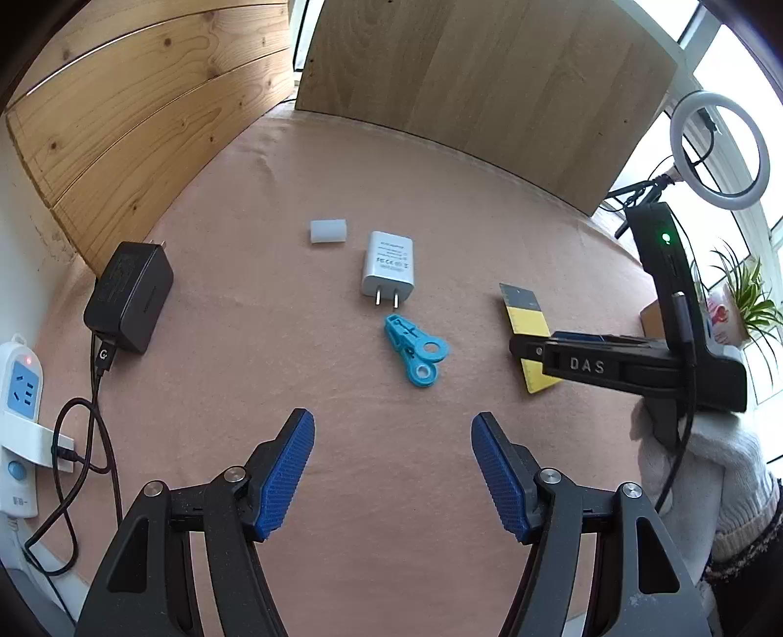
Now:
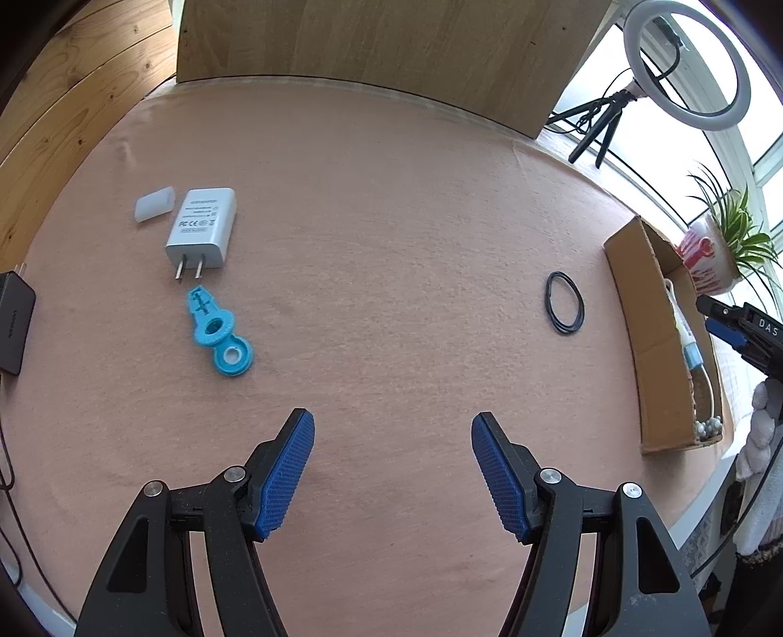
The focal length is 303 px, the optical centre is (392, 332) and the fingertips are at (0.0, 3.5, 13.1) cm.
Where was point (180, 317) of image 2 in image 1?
[373, 335]
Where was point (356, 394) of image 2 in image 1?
[501, 407]
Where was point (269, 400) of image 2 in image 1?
[449, 407]
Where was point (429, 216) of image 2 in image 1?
[535, 285]
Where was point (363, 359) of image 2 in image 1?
[505, 384]
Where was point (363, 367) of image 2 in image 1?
[505, 389]
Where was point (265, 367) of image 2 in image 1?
[445, 383]
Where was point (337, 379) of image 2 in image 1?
[491, 396]
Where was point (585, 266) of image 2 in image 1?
[628, 331]
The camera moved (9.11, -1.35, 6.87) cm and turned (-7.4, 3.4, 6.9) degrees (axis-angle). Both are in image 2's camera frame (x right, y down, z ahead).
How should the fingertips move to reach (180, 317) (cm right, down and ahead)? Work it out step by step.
Match in image 1: (373, 335)
Lens distortion: too large to triangulate
Estimated depth: about 13.8 cm
Right of the camera: about -11.8 cm
Down from the camera: about -0.9 cm
Offset = (right, down, depth) - fingertips = (-11.8, -0.9, 13.8) - (0.0, 3.5, 13.1) = (-11.8, -4.4, 0.7) cm
Between the fingers? no
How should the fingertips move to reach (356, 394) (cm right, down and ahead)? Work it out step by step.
Match in image 1: (501, 407)
Lens distortion: too large to triangulate
Estimated depth: about 14.8 cm
Right of the camera = (x - centre x) * depth / focal length = (356 - 392) * 14.8 / 303 = -1.8 cm
Down from the camera = (y - centre y) * depth / focal length = (394 - 332) * 14.8 / 303 = 3.0 cm
Offset = (right, down, depth) - fingertips = (-1.8, 3.0, 14.8) - (0.0, 3.5, 13.1) = (-1.8, -0.5, 1.7) cm
Between the fingers? no
